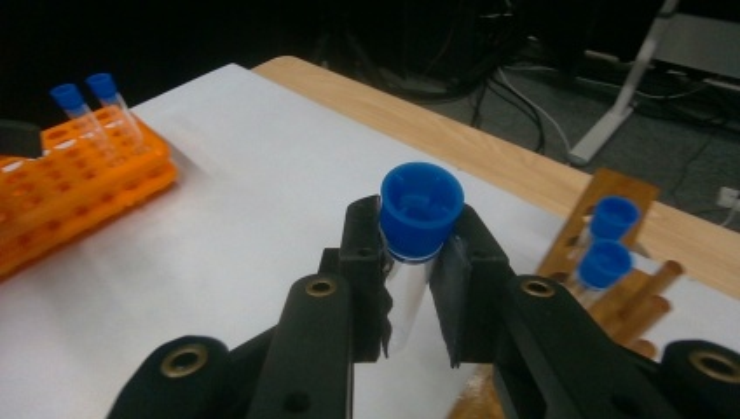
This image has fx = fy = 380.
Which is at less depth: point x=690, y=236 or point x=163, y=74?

point x=690, y=236

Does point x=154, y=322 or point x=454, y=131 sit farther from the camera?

point x=454, y=131

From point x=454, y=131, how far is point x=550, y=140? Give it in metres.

~1.150 m

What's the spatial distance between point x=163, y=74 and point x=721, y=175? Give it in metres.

~1.783 m

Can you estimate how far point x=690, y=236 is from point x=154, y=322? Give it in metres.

~0.446 m

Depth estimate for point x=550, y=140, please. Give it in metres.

~1.434 m

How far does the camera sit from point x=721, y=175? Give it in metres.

~1.249 m

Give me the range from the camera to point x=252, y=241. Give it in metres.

~0.326 m

